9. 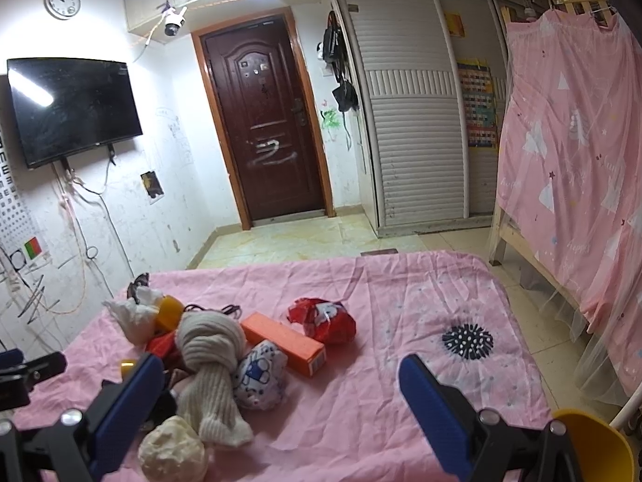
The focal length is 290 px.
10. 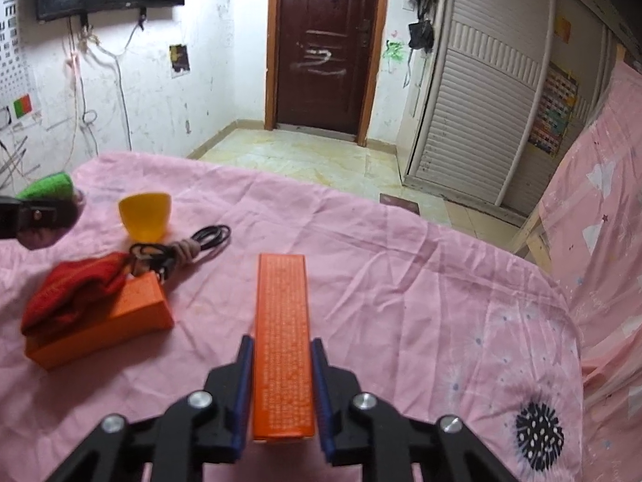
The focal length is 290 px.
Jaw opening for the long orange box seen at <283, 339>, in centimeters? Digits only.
2.4
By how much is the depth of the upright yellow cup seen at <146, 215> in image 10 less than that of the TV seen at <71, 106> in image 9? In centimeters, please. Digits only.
72.8
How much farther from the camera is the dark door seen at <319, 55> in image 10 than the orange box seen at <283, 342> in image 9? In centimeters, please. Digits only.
154.9
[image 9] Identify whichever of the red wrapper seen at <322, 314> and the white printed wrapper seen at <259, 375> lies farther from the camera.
red wrapper
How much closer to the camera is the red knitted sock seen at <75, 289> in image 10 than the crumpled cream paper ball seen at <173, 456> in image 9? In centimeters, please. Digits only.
4.1
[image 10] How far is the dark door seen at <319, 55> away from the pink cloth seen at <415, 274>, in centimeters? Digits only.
244.8
